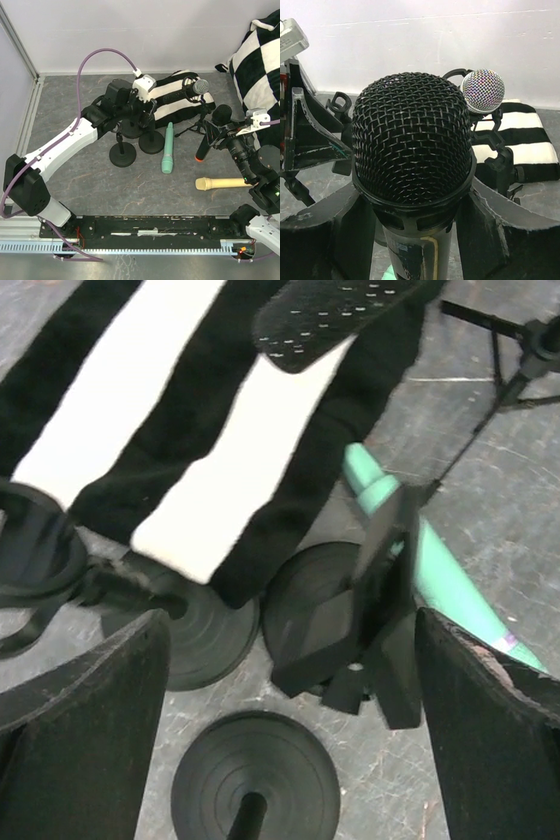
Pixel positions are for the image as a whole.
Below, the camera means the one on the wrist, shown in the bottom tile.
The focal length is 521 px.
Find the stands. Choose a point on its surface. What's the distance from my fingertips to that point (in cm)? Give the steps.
Where the fingertips would meet: at (290, 618), depth ≈ 14.9 cm
Stands: at (255, 786), depth ≈ 33.3 cm
Ahead = object depth − fingertip depth = 33.3 − 14.9 = 18.4 cm
Right of the fingertips ≈ -2.5 cm
Down from the fingertips ≈ 13.2 cm
Distance = √(ahead² + right² + down²) = √(18.4² + (-2.5)² + 13.2²) = 22.8 cm
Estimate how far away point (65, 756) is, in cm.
7.9
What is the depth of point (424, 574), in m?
0.346
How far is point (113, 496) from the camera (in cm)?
35.1
